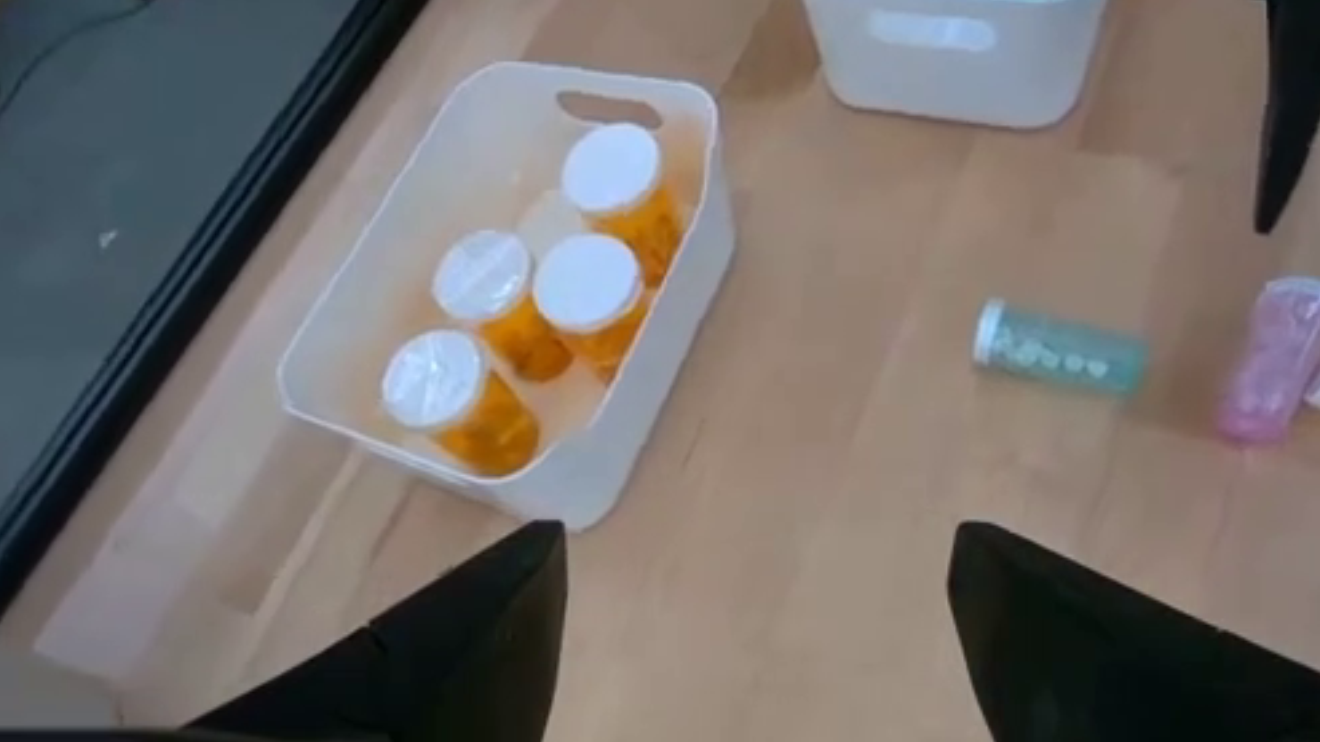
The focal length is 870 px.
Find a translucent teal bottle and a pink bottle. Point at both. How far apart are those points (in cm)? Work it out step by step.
Translucent teal bottle: pixel (1050, 349), depth ≈ 35.8 cm
Pink bottle: pixel (1294, 312), depth ≈ 32.9 cm
Offset across the image ≈ 8.2 cm
Depth offset = 35.8 - 32.9 = 2.9 cm
Total distance = √(offset across the image² + depth offset²) = √(8.2² + 2.9²) = 8.7 cm
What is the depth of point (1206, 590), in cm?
31.9
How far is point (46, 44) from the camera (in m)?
2.439
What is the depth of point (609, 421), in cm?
35.8
